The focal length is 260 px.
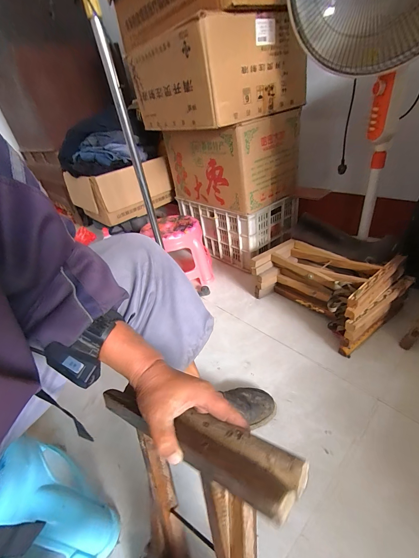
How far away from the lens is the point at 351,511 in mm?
464

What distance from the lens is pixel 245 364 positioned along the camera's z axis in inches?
30.05

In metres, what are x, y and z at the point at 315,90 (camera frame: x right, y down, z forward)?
(0.436, -0.778, 1.083)

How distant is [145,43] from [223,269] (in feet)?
2.99

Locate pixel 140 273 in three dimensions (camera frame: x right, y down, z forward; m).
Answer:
(-0.118, -0.008, 0.442)

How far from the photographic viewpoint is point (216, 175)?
101.3 cm

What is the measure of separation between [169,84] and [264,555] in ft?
3.99

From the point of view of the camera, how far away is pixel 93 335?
337mm

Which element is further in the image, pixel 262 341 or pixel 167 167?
pixel 167 167

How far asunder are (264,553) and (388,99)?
119.3 centimetres

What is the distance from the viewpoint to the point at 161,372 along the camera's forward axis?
32.4cm

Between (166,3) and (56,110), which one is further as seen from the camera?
(56,110)

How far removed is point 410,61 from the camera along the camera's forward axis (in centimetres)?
68.9

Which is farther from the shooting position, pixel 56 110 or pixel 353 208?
pixel 56 110

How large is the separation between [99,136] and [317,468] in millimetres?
1480

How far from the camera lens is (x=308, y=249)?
38.28 inches

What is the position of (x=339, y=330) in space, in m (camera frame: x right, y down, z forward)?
(0.369, 0.147, 0.733)

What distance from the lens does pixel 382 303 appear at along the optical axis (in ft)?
2.44

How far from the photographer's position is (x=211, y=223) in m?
1.24

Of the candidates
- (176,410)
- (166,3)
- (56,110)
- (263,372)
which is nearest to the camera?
(176,410)

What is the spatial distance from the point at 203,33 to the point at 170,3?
0.778 ft

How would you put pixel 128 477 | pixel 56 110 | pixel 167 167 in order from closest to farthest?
pixel 128 477, pixel 167 167, pixel 56 110

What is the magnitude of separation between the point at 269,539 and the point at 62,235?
610 mm
